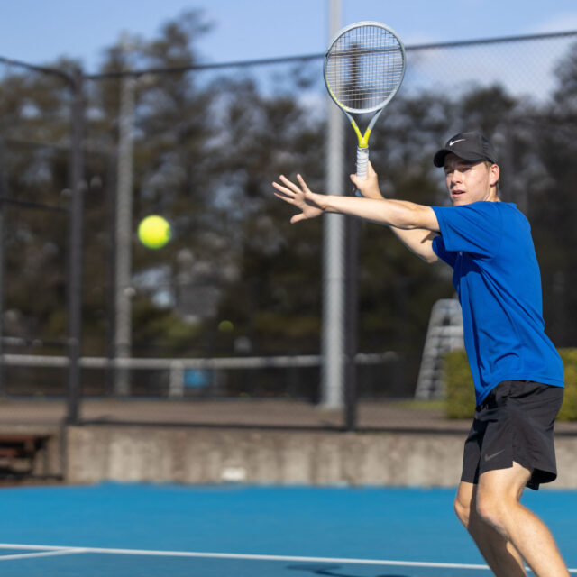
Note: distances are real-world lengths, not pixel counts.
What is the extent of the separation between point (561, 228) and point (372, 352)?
589cm

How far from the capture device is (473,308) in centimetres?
425

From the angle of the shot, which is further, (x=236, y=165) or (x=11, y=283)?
(x=236, y=165)

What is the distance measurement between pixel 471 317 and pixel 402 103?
2309 centimetres

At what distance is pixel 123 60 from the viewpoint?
34.5 metres

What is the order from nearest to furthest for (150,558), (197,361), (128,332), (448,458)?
(150,558) < (448,458) < (197,361) < (128,332)

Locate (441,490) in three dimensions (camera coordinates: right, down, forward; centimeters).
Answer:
(121, 160, 920)

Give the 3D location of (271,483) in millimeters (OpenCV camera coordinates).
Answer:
(-139, 1623, 9656)

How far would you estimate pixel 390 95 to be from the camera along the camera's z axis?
521 centimetres

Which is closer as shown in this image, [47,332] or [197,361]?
[197,361]

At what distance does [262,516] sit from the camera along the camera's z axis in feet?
26.4

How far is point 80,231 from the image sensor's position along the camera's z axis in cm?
1032

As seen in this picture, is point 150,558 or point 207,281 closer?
point 150,558

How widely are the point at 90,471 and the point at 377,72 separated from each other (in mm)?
5741

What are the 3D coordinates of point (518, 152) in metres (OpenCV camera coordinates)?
(5.05, -2.97, 25.44)

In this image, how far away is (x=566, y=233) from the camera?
22094 mm

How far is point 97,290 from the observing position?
82.7 feet

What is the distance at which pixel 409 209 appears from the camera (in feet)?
13.5

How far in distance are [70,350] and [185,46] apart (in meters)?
26.3

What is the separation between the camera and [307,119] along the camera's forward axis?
28891 millimetres

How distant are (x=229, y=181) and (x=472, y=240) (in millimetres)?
26096

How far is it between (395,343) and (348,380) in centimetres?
969

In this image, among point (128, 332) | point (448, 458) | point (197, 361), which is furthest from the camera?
point (128, 332)
